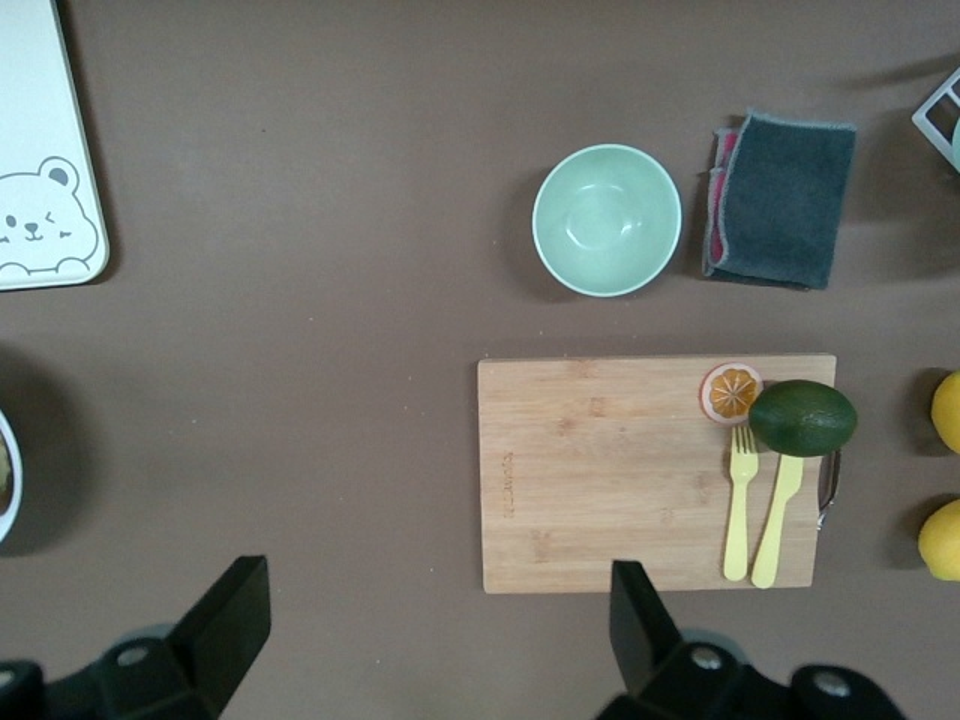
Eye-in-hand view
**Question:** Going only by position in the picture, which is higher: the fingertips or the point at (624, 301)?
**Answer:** The point at (624, 301).

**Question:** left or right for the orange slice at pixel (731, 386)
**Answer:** Right.

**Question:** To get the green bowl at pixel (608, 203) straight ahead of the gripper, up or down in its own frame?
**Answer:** Up.

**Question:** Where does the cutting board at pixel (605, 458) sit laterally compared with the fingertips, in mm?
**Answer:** Right 130 mm.

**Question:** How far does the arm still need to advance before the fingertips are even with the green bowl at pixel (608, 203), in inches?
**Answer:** About 14.0 in.

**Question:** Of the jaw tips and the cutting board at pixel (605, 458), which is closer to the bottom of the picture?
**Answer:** The jaw tips.

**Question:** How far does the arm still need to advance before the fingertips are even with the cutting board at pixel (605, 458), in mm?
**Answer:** About 381 mm.

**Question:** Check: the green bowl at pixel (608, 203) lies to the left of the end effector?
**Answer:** No.

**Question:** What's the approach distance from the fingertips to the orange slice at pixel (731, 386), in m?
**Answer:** About 0.367 m.

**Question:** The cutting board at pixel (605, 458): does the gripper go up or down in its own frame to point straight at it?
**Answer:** Down.

